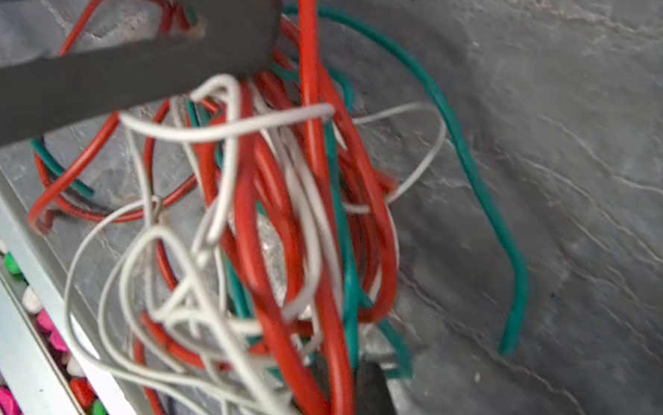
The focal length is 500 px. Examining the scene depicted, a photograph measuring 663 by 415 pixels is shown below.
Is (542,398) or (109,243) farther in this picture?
(109,243)

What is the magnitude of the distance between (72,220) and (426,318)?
0.140 meters

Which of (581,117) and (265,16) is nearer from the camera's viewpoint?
(265,16)

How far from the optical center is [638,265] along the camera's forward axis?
0.138m

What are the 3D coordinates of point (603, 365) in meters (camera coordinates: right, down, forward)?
(0.072, 0.037, 0.141)

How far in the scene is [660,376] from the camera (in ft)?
0.450

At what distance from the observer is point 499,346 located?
5.89 inches

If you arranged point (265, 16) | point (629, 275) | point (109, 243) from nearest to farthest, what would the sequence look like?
point (265, 16)
point (629, 275)
point (109, 243)

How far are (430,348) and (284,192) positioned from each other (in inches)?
3.18

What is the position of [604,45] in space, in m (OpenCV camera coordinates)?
(0.080, -0.044, 0.140)

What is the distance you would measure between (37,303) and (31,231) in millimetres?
27

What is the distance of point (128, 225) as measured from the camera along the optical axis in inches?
7.64

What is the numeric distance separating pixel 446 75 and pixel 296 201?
0.082 m

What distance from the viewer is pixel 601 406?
0.142 metres

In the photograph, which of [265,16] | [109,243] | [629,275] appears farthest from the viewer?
[109,243]

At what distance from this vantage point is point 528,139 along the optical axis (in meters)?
0.147

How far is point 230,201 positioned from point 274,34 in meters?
0.033

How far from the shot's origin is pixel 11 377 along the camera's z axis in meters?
0.213

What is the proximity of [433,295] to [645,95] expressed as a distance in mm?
80

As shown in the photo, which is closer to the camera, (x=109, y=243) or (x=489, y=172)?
(x=489, y=172)

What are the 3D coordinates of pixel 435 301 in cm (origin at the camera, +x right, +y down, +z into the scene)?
(3.1, 2.4, 15.6)

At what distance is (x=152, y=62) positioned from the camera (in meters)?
0.091

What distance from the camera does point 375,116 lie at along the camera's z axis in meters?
0.162
